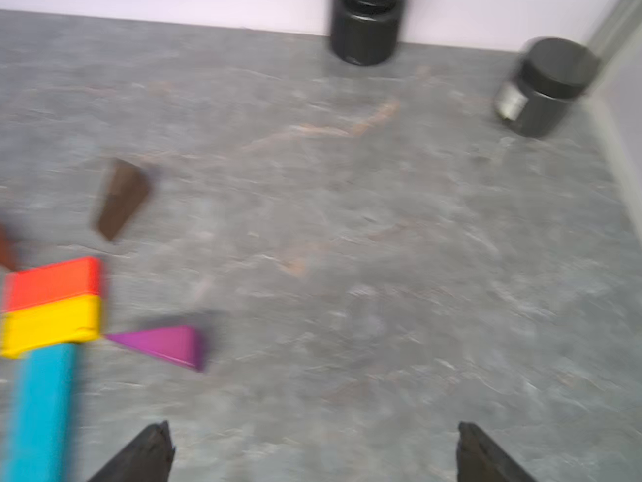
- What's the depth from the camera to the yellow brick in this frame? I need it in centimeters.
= 23.7
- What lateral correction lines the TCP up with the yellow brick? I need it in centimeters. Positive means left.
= 17.9
